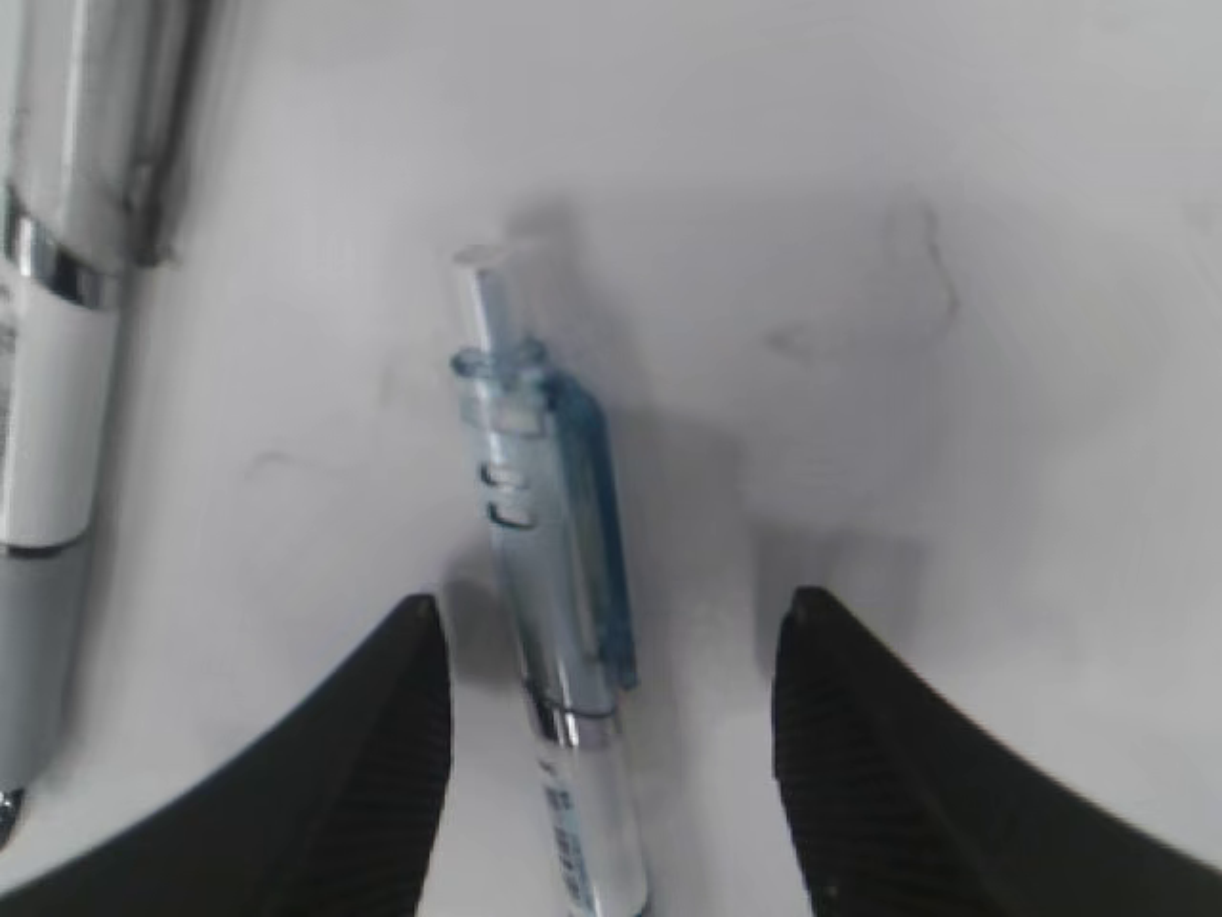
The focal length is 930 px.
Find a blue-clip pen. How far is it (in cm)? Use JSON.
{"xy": [556, 633], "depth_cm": 11.3}
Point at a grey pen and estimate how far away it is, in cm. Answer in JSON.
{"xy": [58, 383], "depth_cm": 10.0}
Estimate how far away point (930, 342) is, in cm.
10.4
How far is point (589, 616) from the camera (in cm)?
11.4
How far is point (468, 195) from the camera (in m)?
0.10
